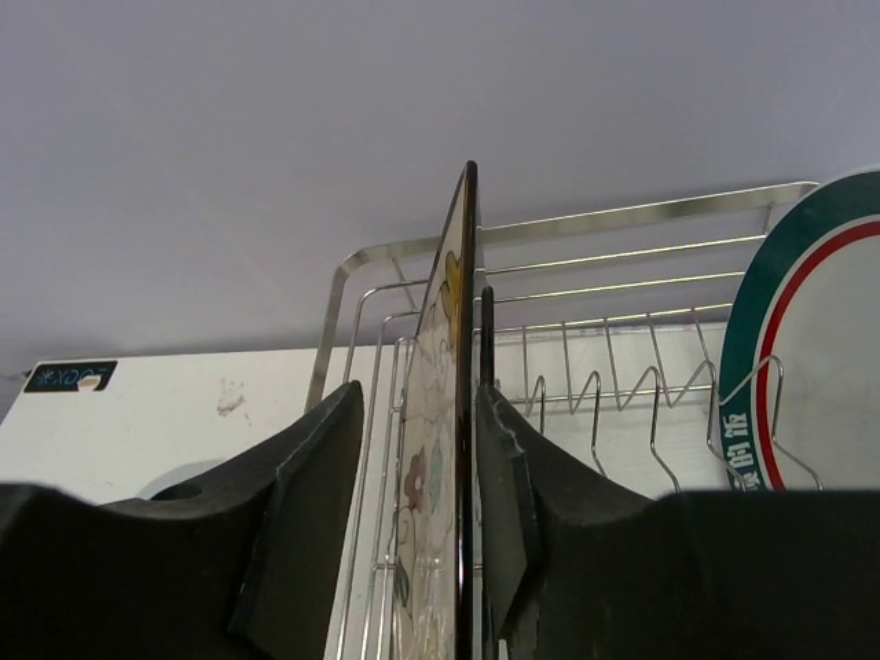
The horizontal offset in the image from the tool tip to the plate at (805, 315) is 19.4 cm right.
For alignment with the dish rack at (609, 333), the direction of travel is right.
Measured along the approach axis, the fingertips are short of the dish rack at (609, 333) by 18.4 cm.
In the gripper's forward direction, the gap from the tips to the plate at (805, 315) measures 10.3 cm.
